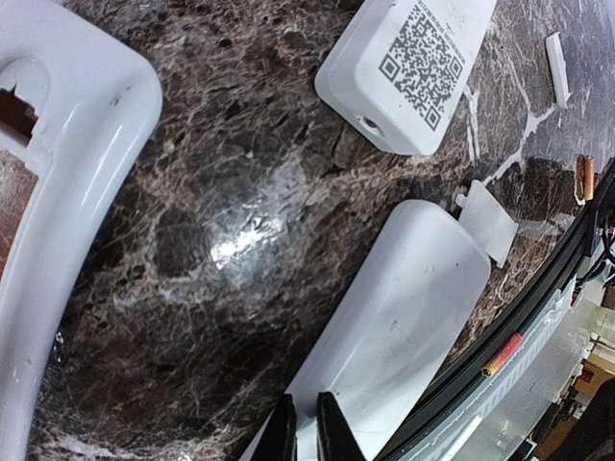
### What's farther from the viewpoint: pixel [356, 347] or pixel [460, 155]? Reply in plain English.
It would be pixel [460, 155].

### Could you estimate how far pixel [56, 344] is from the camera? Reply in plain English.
Maybe 3 in.

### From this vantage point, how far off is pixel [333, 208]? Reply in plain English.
The depth is 4 in.

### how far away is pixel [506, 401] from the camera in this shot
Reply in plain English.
It's 10 in away.

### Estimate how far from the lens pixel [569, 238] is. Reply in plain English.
9 in from the camera.

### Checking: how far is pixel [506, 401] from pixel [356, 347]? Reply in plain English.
Around 11 in, point to point.

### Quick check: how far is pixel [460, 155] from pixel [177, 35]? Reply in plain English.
4 in

